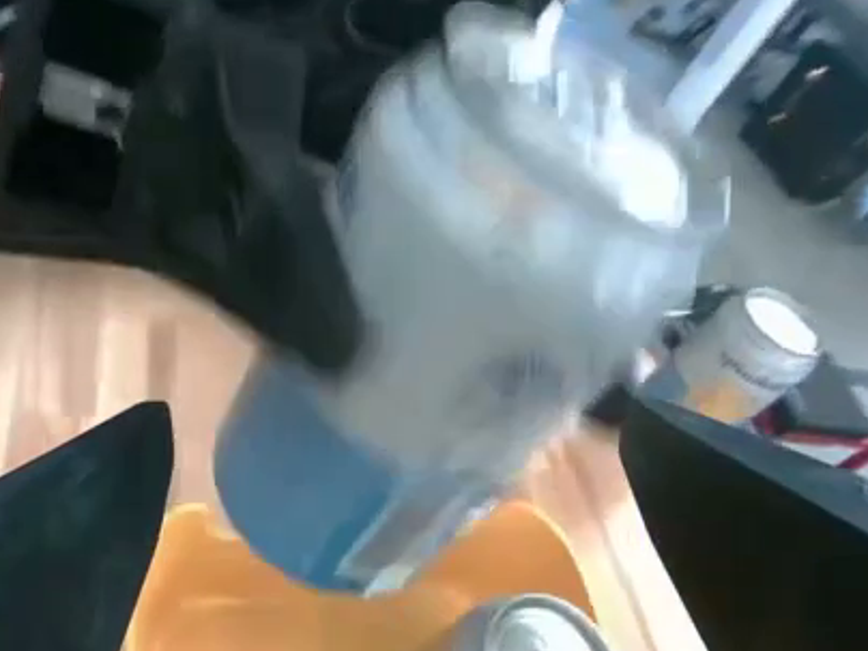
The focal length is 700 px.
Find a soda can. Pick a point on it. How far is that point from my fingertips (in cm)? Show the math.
Where the fingertips would meet: pixel (418, 438), depth ≈ 10.9 cm
Soda can: pixel (746, 357), depth ≈ 43.9 cm
Forward = object depth - fingertip depth = 43.9 - 10.9 = 33.0 cm
Right of the fingertips ≈ 24.1 cm
Down from the fingertips ≈ 0.6 cm
Total distance = √(forward² + right² + down²) = √(33.0² + 24.1² + 0.6²) = 40.9 cm
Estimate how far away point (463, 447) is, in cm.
12.5
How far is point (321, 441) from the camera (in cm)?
13.6
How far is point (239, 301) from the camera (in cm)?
13.2
